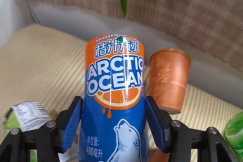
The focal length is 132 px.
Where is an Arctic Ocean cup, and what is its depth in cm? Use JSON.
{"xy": [115, 104], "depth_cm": 9.0}
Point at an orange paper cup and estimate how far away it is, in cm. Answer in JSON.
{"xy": [168, 79], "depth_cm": 16.1}
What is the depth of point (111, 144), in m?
0.078
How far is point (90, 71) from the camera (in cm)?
10.7
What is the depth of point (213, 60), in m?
0.187
